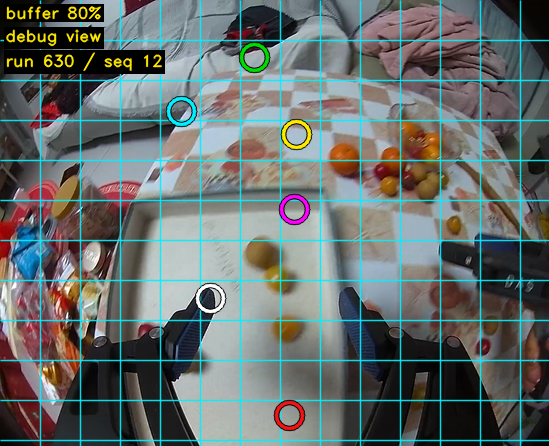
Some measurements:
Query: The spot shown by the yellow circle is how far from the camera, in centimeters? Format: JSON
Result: {"result_cm": 27.5}
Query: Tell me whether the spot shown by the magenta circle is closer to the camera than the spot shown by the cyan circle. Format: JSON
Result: {"result": true}
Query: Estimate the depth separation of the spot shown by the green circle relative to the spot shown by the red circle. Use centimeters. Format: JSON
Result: {"result_cm": 47.0}
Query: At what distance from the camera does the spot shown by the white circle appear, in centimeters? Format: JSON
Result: {"result_cm": 10.4}
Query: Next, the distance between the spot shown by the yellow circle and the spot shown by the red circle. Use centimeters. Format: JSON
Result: {"result_cm": 33.1}
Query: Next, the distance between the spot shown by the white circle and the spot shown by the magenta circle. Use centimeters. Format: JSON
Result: {"result_cm": 13.9}
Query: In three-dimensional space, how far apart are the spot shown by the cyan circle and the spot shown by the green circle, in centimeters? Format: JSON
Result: {"result_cm": 42.7}
